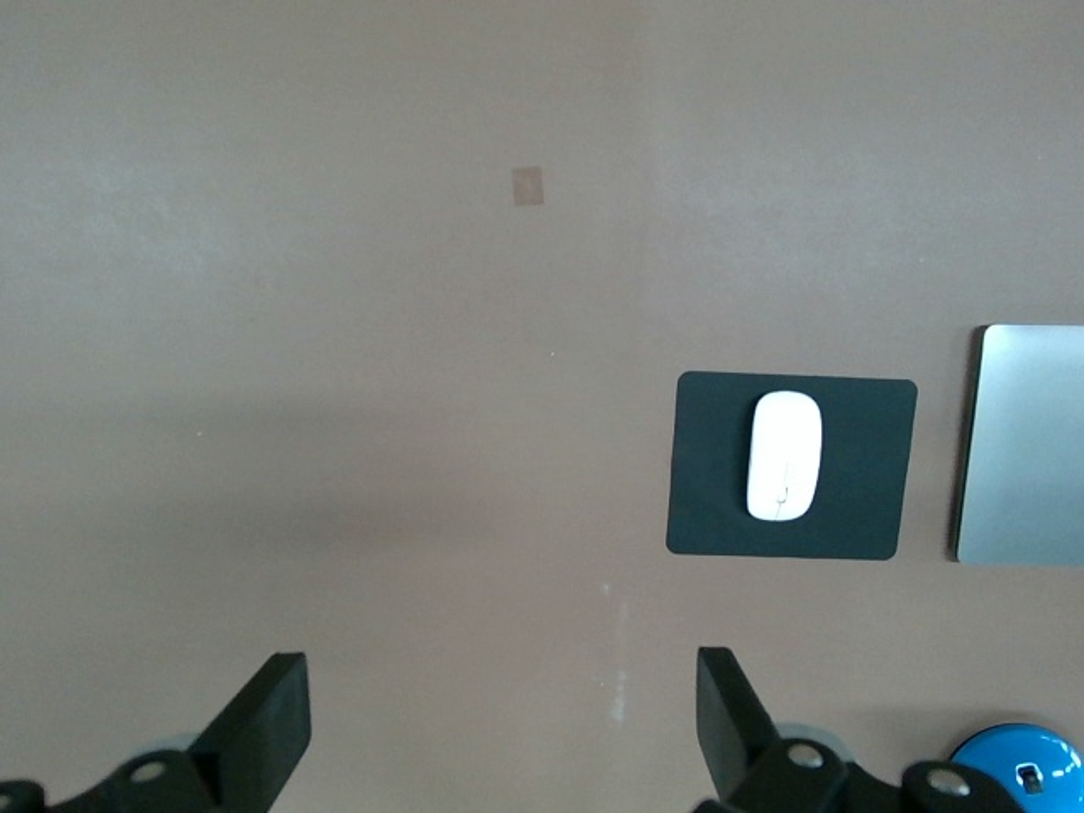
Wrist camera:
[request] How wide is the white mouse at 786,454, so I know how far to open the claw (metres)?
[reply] Roughly 0.061 metres
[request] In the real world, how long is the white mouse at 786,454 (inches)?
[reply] Roughly 4.4 inches
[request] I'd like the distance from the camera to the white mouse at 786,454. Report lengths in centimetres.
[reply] Roughly 55.3 centimetres
